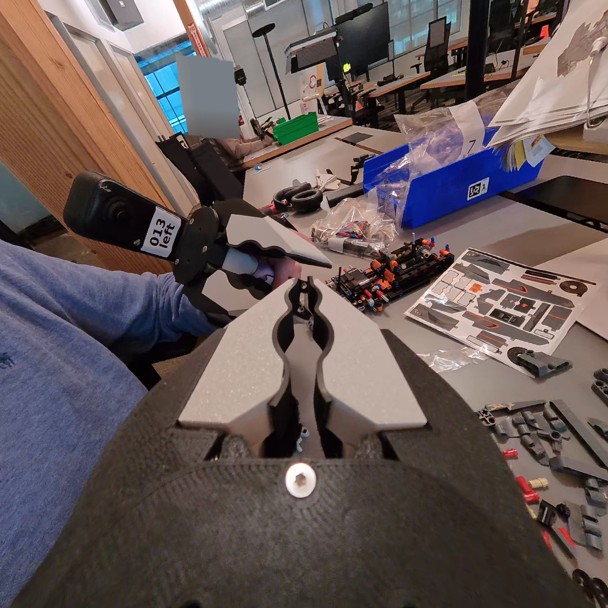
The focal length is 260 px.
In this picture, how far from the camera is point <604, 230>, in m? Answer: Approx. 0.370 m
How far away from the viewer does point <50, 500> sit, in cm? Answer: Approx. 20.5 cm
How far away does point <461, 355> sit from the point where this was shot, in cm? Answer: Approx. 29.3 cm
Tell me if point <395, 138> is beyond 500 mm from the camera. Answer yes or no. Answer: Yes
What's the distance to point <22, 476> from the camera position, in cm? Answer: Approx. 19.9 cm
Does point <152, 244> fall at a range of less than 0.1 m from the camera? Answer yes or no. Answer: No
